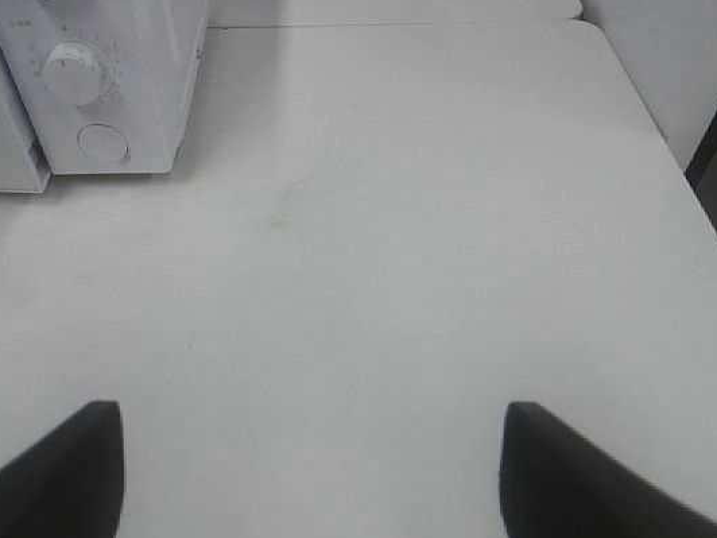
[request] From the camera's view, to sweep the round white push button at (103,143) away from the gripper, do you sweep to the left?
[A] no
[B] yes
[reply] [B] yes
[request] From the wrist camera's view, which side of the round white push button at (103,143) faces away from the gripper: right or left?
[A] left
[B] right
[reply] [A] left
